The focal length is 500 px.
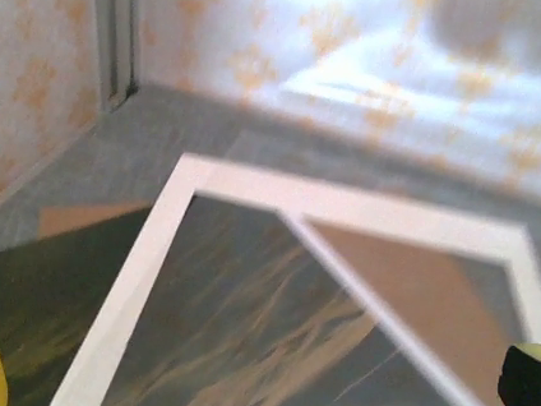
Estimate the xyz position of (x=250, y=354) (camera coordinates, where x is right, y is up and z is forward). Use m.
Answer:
(-0.012, -0.092, 0.308)

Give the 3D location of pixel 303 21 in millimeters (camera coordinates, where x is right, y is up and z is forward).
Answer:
(31, 174, 475)

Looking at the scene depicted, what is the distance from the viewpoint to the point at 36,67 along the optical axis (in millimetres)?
430

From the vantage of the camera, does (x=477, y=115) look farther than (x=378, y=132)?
No

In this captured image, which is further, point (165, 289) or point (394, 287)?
point (394, 287)

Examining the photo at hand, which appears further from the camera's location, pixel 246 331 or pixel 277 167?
pixel 277 167

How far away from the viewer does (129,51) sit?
527 mm

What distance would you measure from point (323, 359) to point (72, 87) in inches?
14.22

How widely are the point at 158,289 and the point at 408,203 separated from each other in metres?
0.233

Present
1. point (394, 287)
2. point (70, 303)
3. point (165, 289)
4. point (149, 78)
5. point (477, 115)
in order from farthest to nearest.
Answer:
point (149, 78), point (477, 115), point (394, 287), point (165, 289), point (70, 303)

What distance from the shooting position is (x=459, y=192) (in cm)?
47.5

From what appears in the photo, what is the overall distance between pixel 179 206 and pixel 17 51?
0.188m

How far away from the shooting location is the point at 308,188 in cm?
44.2

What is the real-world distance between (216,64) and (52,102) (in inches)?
6.73

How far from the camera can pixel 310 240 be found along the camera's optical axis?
392 millimetres

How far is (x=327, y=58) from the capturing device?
1.605ft

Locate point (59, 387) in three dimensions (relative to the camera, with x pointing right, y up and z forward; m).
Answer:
(-0.116, -0.101, 0.272)

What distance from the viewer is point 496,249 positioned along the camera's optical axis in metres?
0.418

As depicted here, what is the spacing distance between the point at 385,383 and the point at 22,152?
369mm

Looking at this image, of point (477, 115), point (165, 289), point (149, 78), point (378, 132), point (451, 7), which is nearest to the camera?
point (165, 289)

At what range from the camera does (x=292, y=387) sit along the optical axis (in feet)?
0.970

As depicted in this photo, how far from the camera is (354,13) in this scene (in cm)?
45.6

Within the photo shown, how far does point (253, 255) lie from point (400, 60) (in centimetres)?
23.9
